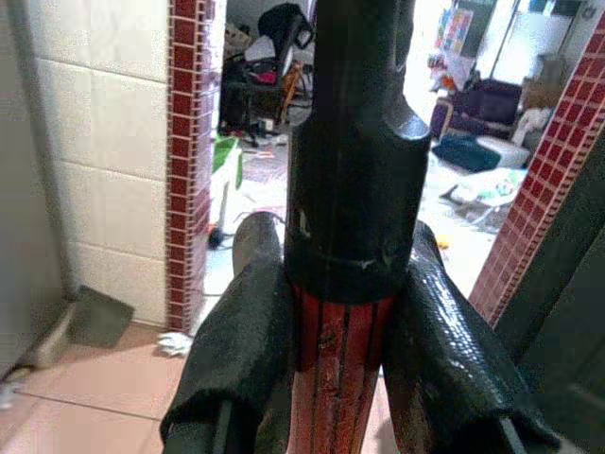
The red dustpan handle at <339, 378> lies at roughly 8.0 centimetres from the camera.
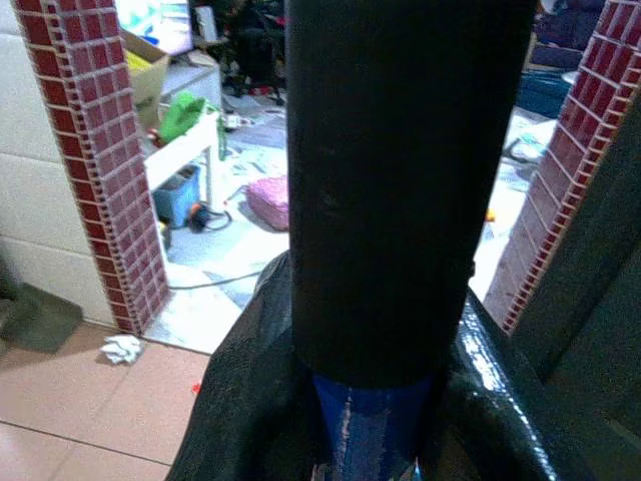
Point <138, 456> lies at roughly 85.3 centimetres from the camera.
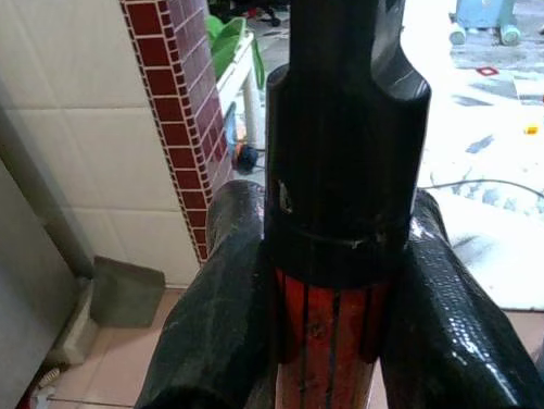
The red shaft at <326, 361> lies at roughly 7.9 centimetres from the camera.
